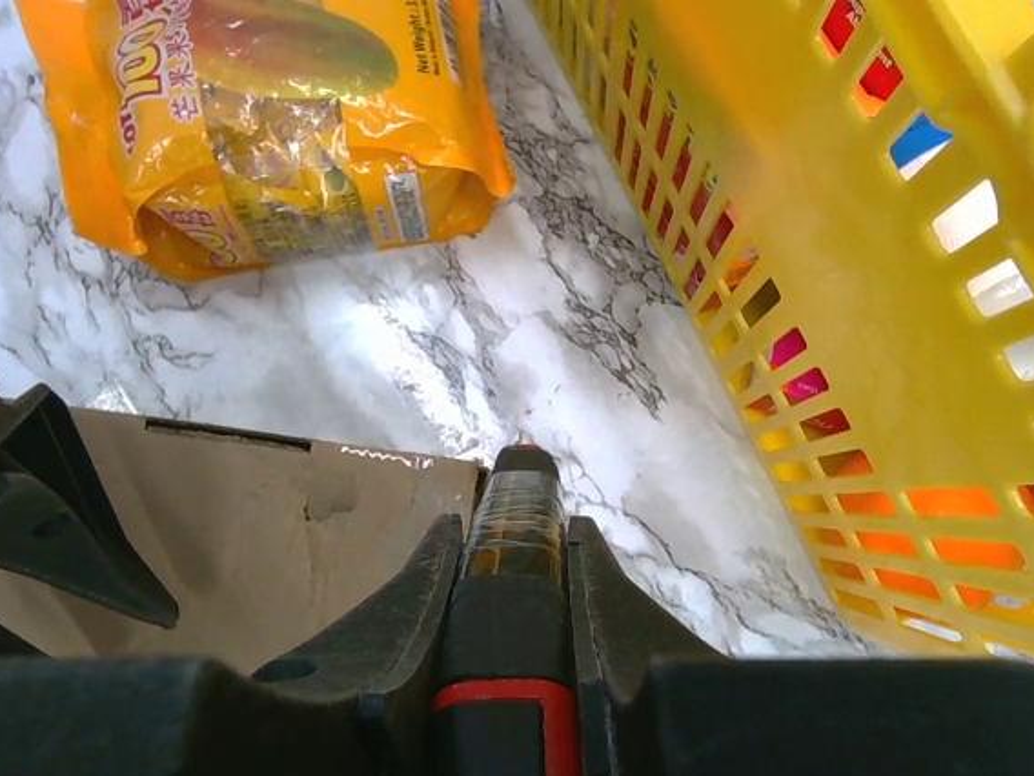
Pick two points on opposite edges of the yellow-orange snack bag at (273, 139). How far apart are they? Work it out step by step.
Physical size ≈ 17.9 cm
Endpoints: (57, 139), (499, 139)
Size in pixels = 499 - 57 = 442 px
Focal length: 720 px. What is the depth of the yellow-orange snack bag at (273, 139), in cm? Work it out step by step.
Distance from the camera = focal length * physical size / size in pixels = 720 * 17.9 / 442 = 29.2 cm
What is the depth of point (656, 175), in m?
0.297
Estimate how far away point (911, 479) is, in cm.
20.6
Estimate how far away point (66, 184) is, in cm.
27.9
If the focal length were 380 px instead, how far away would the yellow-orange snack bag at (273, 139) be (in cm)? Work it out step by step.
Distance from the camera = focal length * physical size / size in pixels = 380 * 17.9 / 442 = 15.4 cm
